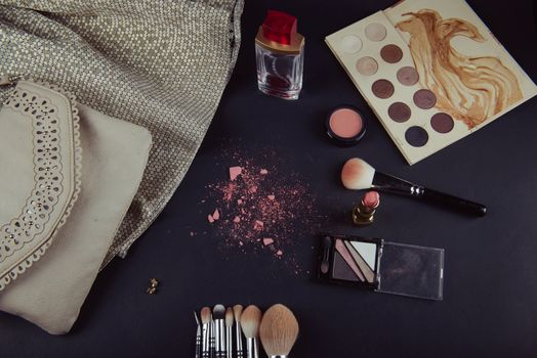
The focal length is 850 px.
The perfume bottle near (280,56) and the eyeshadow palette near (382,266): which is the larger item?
The eyeshadow palette
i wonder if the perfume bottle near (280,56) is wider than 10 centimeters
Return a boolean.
False
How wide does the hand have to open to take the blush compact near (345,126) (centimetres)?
4.4 centimeters
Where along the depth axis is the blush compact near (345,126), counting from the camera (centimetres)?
93.4 centimeters
